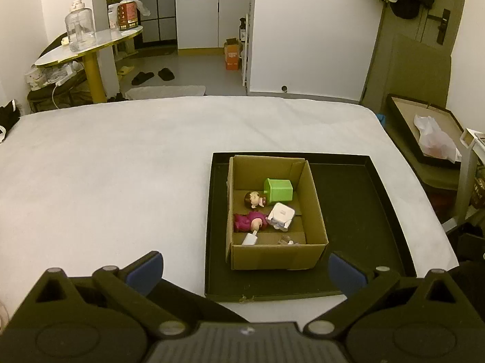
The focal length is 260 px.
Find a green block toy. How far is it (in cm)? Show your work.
Position in the image: (279, 190)
Opposite edges: (264, 191), (292, 188)
Size in the image = √((292 − 264)² + (191 − 188)²) = 28 px
Physical size ≈ 5.5 cm
Depth = focal length × physical size ÷ size in the image = 260 × 5.5 ÷ 28 = 51.1 cm
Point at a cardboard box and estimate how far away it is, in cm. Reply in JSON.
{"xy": [248, 172], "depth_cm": 50.0}
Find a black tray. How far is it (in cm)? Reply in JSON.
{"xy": [362, 226], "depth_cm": 49.7}
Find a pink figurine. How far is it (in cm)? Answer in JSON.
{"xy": [252, 221], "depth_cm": 45.2}
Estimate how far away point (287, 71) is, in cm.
164.1
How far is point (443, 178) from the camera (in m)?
0.652
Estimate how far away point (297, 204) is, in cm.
51.3
